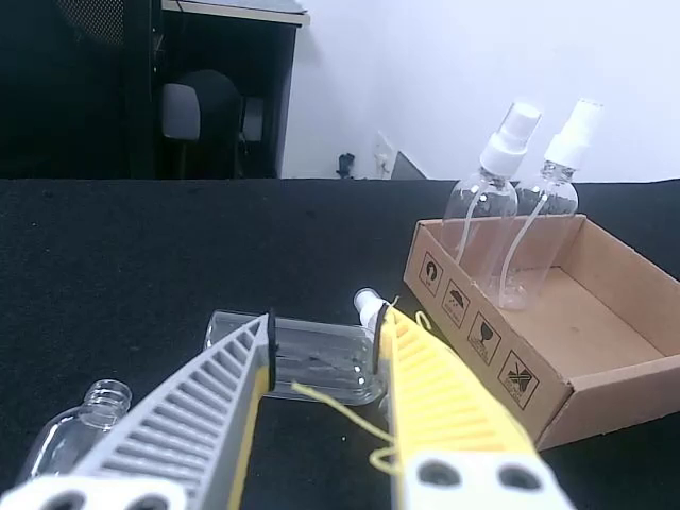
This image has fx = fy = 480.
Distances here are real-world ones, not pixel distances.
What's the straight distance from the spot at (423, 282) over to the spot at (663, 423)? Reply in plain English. approx 163 mm
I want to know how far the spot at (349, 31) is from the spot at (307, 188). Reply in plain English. Around 1218 mm, point to point.
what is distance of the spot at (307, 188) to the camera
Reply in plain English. 464 mm or so.
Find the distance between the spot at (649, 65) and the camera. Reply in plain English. I'd estimate 707 mm.
